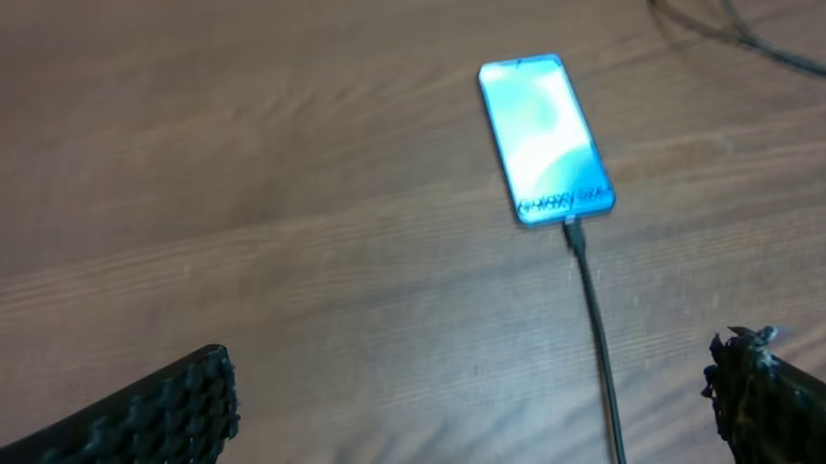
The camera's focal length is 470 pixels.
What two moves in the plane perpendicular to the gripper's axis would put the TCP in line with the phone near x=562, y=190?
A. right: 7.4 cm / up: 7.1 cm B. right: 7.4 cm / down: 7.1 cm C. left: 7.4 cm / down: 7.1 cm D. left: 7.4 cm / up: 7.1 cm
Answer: B
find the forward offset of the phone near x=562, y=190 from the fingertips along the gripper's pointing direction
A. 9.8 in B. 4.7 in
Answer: A
